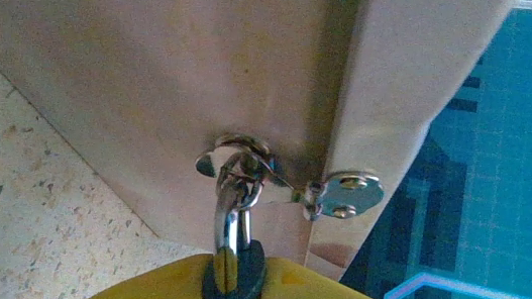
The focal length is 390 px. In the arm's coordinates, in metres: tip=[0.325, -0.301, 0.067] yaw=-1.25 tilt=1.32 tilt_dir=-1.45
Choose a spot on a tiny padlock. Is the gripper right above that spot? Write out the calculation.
Tiny padlock: pixel (226, 230)
Spot straight below the gripper: (35, 228)
Gap right in the image ≈ -0.004 m
Gap up in the image ≈ 0.023 m
Image right, in the arm's axes = (cos(yaw), sin(yaw)) = (cos(-1.25), sin(-1.25)) = (0.315, -0.949)
Image up, in the arm's axes = (-sin(yaw), cos(yaw)) = (0.949, 0.315)
Move = gap right × image right + gap up × image up = -0.004 × (0.315, -0.949) + 0.023 × (0.949, 0.315) = (0.021, 0.011) m
Goal = tip + move = (0.325, -0.301) + (0.021, 0.011) = (0.346, -0.290) m
Length of the move = √(0.021² + 0.011²) = 0.024 m
Lined up (within 0.02 m)? 0.024 ≥ 0.02, so no
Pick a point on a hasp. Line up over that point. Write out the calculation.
Hasp: pixel (254, 170)
Spot straight below the gripper: (35, 228)
Gap right in the image ≈ 0.005 m
Gap up in the image ≈ 0.032 m
Image right, in the arm's axes = (cos(yaw), sin(yaw)) = (cos(-1.25), sin(-1.25)) = (0.315, -0.949)
Image up, in the arm's axes = (-sin(yaw), cos(yaw)) = (0.949, 0.315)
Move = gap right × image right + gap up × image up = 0.005 × (0.315, -0.949) + 0.032 × (0.949, 0.315) = (0.032, 0.005) m
Goal = tip + move = (0.325, -0.301) + (0.032, 0.005) = (0.357, -0.296) m
Length of the move = √(0.032² + 0.005²) = 0.032 m
Lined up before the move (within 0.02 m)? 0.032 ≥ 0.02, so no
